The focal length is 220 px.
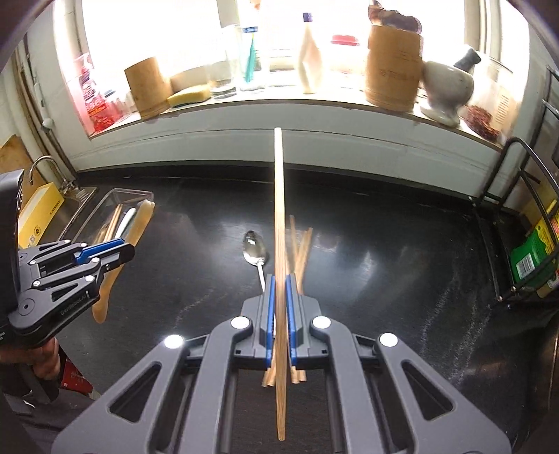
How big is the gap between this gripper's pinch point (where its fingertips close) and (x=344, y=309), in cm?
17.8

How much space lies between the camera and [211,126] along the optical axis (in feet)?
1.246

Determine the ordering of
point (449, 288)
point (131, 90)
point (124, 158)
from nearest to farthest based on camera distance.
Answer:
point (449, 288)
point (131, 90)
point (124, 158)

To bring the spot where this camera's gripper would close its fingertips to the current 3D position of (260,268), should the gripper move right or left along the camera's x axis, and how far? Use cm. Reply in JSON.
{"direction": "left", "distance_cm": 3.2}

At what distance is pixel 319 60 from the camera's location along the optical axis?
272 millimetres

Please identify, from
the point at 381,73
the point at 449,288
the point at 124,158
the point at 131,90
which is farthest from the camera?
the point at 124,158

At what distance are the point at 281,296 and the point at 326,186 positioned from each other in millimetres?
332

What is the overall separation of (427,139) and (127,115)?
0.737 metres

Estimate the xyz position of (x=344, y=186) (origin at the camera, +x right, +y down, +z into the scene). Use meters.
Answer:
(0.124, -0.082, 0.400)

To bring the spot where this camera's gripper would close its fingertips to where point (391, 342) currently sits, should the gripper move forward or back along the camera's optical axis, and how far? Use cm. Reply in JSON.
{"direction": "back", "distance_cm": 7.1}

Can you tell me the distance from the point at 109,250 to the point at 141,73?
1.284ft

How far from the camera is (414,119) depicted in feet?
0.877

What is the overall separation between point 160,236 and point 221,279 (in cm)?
17.2

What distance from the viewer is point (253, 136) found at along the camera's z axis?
37.9 centimetres

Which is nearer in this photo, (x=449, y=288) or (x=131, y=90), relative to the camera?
(x=449, y=288)

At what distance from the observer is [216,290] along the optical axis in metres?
0.301

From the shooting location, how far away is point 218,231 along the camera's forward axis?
371mm

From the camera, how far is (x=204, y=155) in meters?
0.444

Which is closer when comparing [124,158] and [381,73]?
[381,73]

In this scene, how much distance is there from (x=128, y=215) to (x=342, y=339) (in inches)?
20.23

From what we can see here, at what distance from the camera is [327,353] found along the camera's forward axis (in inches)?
2.43

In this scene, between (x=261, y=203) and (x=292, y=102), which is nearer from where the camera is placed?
(x=292, y=102)

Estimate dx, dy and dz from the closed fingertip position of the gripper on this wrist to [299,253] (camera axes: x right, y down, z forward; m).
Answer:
(0.027, 0.000, 0.193)

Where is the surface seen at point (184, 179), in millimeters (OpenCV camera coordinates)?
(-239, -122, 484)

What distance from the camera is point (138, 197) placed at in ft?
1.346

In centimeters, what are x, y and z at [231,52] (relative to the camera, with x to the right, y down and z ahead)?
(-9.2, -33.0, 29.2)

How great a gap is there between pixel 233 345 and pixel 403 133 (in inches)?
14.82
